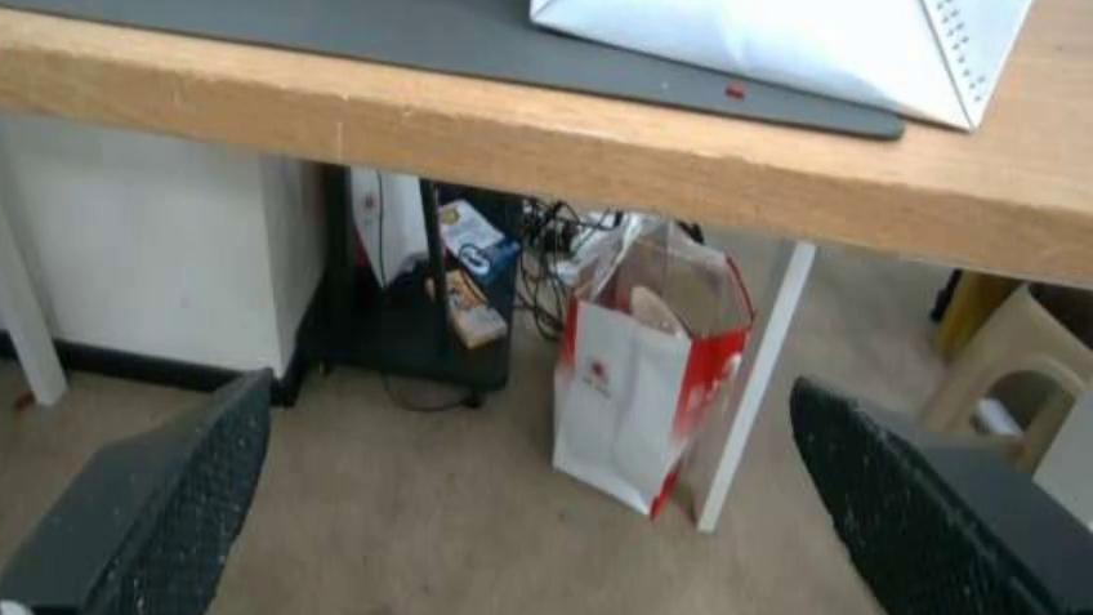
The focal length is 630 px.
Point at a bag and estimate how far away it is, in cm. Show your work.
Location: (661, 312)
Opposite edges: (566, 319), (715, 398)
Size in the image = sqrt((715 - 566)^2 + (398 - 319)^2) = 169 px
Real size: about 27.6 cm
Distance = focal length * real size / size in the image = 630 * 27.6 / 169 = 102.9 cm
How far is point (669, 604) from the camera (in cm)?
108.9
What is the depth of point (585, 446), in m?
1.189
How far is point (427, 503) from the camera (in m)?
1.174
